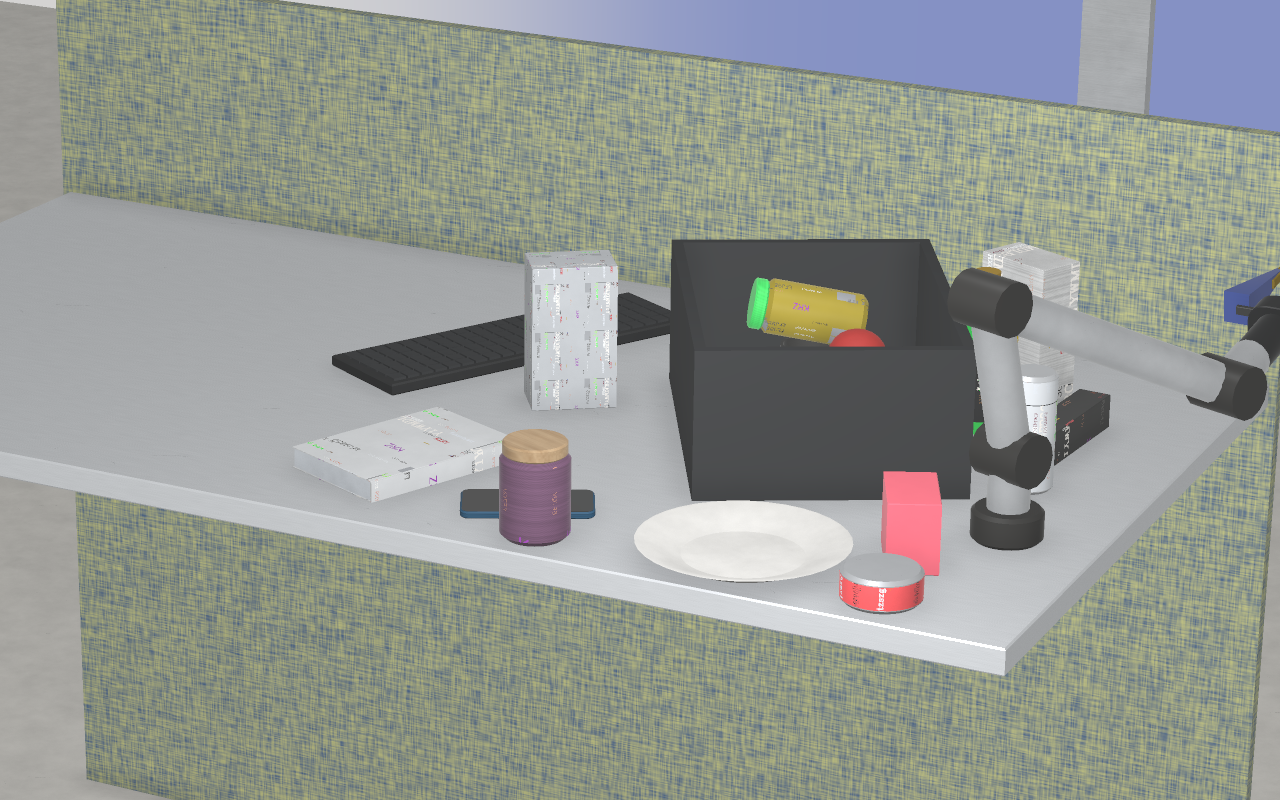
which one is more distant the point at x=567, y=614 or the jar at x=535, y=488 The point at x=567, y=614
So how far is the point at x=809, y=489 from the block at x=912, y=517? 0.8 feet
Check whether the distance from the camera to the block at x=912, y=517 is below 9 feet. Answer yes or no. No
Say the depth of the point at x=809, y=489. 13.0 feet
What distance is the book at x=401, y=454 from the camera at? 13.2 feet
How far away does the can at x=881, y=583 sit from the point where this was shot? 12.0 feet
